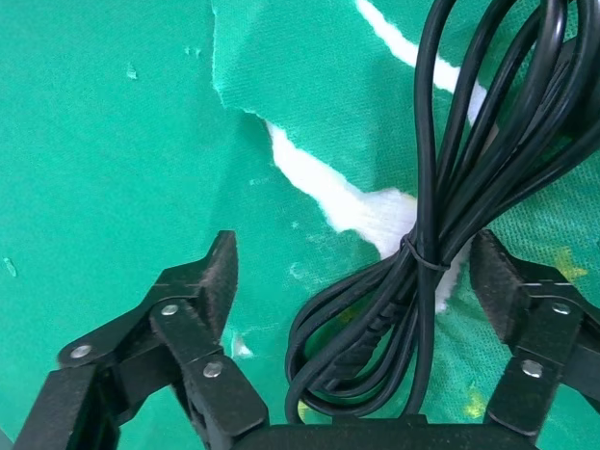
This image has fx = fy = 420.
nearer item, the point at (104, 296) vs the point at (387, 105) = point at (387, 105)
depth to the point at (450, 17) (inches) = 5.6
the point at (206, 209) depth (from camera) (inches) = 8.6
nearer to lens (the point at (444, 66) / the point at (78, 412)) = point at (78, 412)
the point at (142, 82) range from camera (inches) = 8.5
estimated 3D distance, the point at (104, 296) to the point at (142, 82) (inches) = 5.4
